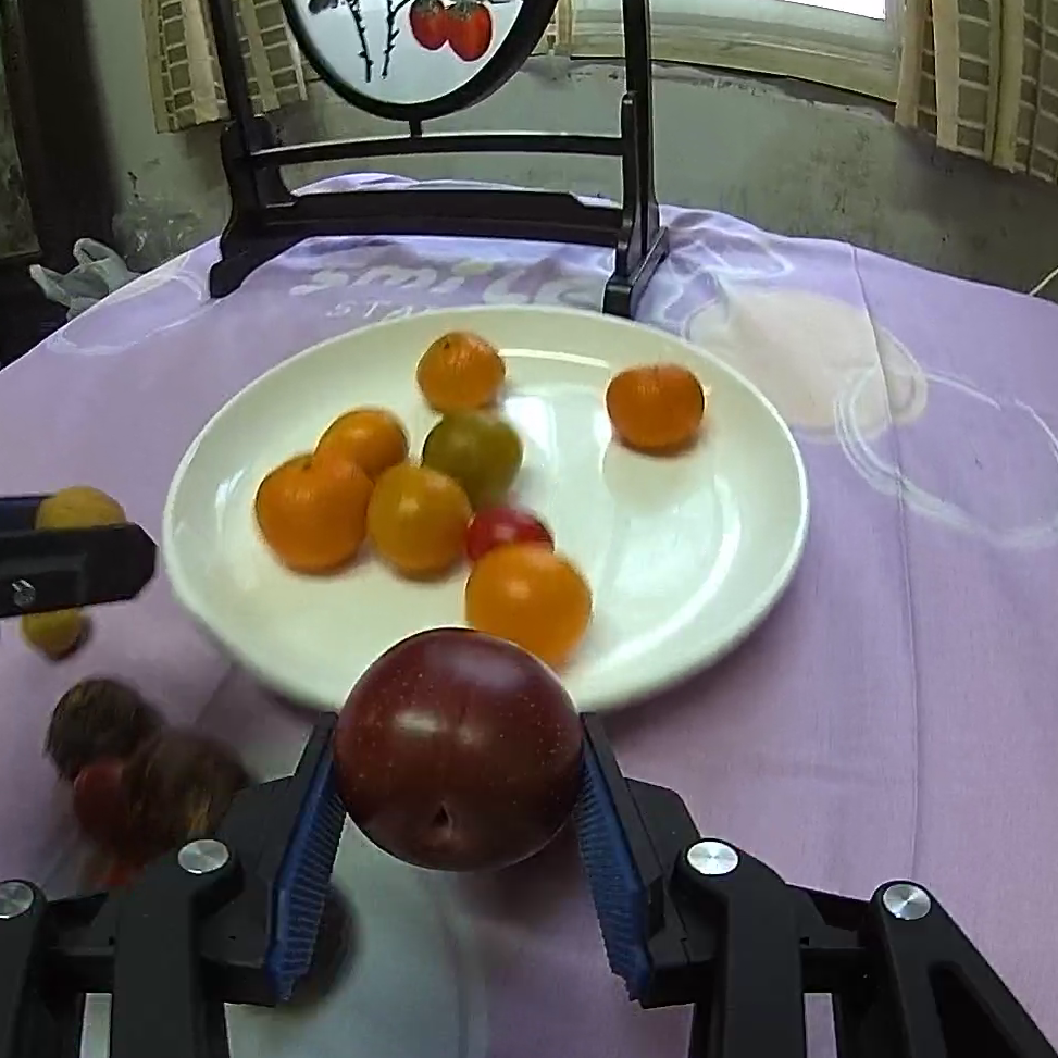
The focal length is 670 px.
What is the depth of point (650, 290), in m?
0.426
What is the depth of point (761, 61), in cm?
70.5
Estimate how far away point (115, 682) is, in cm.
21.3
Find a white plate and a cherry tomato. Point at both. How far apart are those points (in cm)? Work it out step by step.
White plate: at (688, 544), depth ≈ 24.9 cm
Cherry tomato: at (501, 524), depth ≈ 22.8 cm
Difference across the image ≈ 7.5 cm
Depth difference = 24.9 - 22.8 = 2.1 cm
Straight-line distance = sqrt(difference across the image^2 + depth difference^2) = sqrt(7.5^2 + 2.1^2) = 7.8 cm
